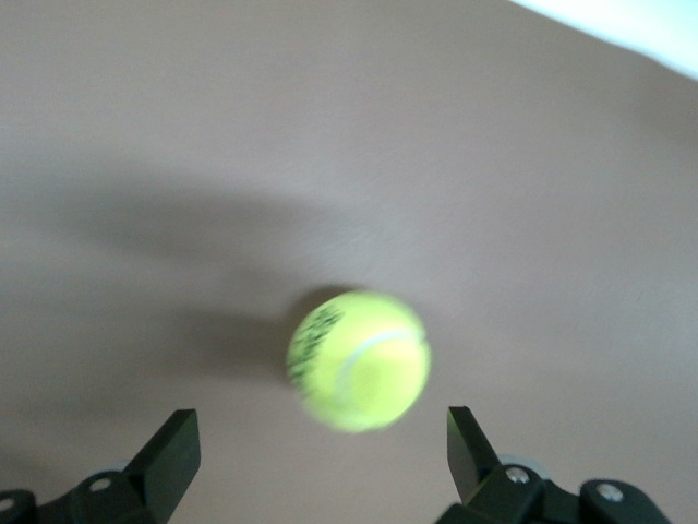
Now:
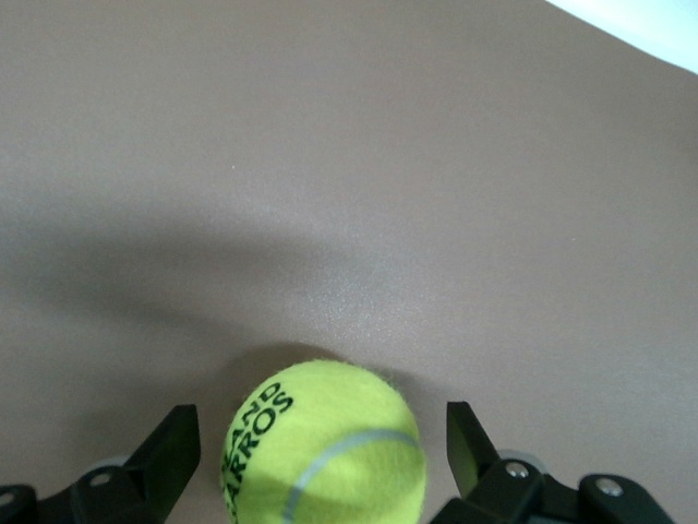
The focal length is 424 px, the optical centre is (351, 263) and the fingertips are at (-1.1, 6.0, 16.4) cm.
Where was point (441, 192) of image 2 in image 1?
[443, 165]
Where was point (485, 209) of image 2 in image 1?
[482, 177]
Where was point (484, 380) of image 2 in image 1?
[492, 311]
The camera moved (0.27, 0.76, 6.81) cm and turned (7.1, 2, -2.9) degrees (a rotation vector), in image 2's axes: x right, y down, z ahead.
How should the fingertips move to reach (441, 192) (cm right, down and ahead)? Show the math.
Same point in image 1: (443, 165)
Lens distortion: small
Without the rotation = (443, 165) rotated by (-7.1, -2, 2.9) degrees = (429, 224)
Shift in y = 224 − 192 = 32 px
Pixels from centre = 224 − 263 = -39 px
Depth = (focal length × move down − pixels from centre × move ahead) / shift = (424 × 0.76 − (-39) × 6.81) / 32 = (322.24 − (-265.59)) / 32 = 587.83 / 32 = 18.4 cm
Right of the camera = (x − centre x) × depth / focal length = (441 − 351) × 18.4 / 424 = 3.9 cm
Down from the camera = (y − centre y) × depth / focal length = (192 − 263) × 18.4 / 424 = -3.1 cm
Offset = (right, down, depth) − fingertips = (3.9, -3.1, 18.4) − (-1.1, 6.0, 16.4) = (5.0, -9.1, 2.0) cm
If I closed now, would that point be between the fingertips? no
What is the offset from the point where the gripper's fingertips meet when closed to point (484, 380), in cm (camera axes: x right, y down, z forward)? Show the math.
Same point in image 1: (492, 311)
Lens distortion: small
Without the rotation = (492, 311) rotated by (-7.1, -2, 2.9) degrees = (475, 371)
Shift in x = 475 − 484 = -9 px, too small to triangulate
Estimated depth ≈ 19.3 cm
Right of the camera = (x − centre x) × depth / focal length = (484 − 351) × 19.3 / 424 = 6.1 cm
Down from the camera = (y − centre y) × depth / focal length = (380 − 263) × 19.3 / 424 = 5.3 cm
Offset = (right, down, depth) − fingertips = (6.1, 5.3, 19.3) − (-1.1, 6.0, 16.4) = (7.2, -0.7, 2.9) cm
If I closed now, would that point be between the fingertips? no
